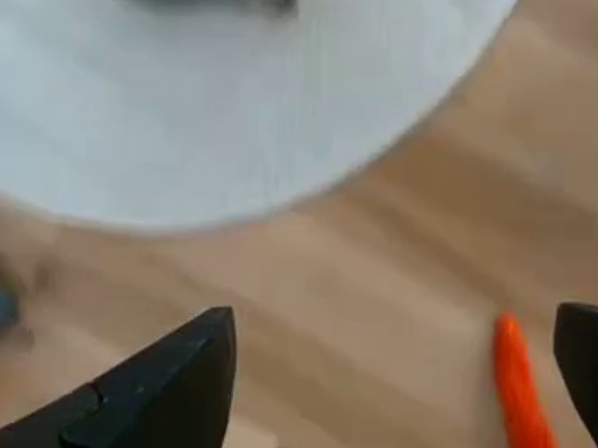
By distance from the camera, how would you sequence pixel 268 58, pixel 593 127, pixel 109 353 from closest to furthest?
1. pixel 593 127
2. pixel 268 58
3. pixel 109 353

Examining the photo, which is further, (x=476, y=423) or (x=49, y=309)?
(x=49, y=309)

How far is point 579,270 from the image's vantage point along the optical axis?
23.5cm

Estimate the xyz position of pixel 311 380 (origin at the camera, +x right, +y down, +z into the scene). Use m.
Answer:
(0.006, 0.070, 0.260)

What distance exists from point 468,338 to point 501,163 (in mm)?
76

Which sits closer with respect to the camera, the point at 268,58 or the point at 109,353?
the point at 268,58

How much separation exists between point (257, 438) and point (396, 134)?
149 mm

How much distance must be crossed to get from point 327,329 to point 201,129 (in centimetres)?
10.4

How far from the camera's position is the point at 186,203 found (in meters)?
0.266

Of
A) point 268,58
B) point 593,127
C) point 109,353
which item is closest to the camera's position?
point 593,127

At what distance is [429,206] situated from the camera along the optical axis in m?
0.246

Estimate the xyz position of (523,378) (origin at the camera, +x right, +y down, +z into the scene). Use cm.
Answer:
(9.4, 6.5, 23.9)

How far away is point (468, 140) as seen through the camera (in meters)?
0.241

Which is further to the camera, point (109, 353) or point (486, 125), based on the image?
point (109, 353)

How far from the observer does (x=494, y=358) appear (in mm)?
244

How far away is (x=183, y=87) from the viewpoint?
263 millimetres

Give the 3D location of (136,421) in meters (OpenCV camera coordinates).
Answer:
(-0.018, 0.022, 0.066)

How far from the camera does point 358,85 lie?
0.813 ft

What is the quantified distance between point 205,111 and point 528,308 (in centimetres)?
16.3

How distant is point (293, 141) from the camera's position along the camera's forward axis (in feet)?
0.836

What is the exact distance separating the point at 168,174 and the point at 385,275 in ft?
0.349

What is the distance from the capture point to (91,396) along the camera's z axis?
0.236 feet

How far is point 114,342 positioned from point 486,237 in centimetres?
17.5
